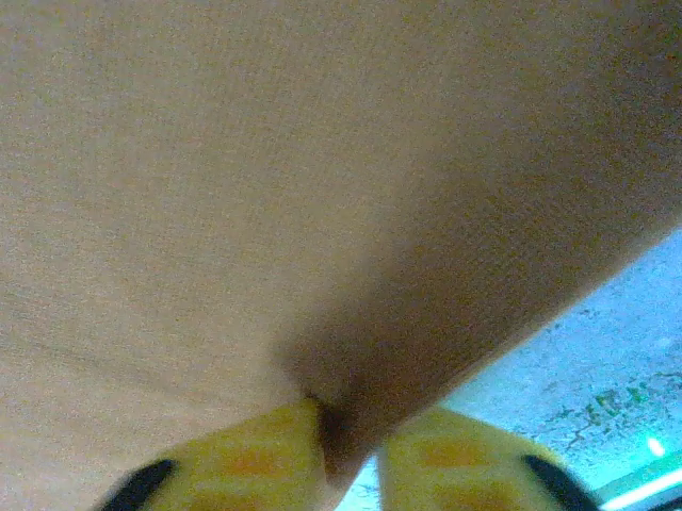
(1) camera-to-point at x=224, y=413 minus camera-to-point at x=393, y=332? I need it in cm. Reply in plain English.
Solution: The point at x=224, y=413 is farther by 2 cm.
(2) How far does the camera sit from the point at x=247, y=180? I need it in cm. Reply in plain English.
Solution: That's 7 cm.
(3) Find the depth of the point at x=129, y=231. I need it in cm. Reply in plain English.
Solution: It's roughly 7 cm from the lens.
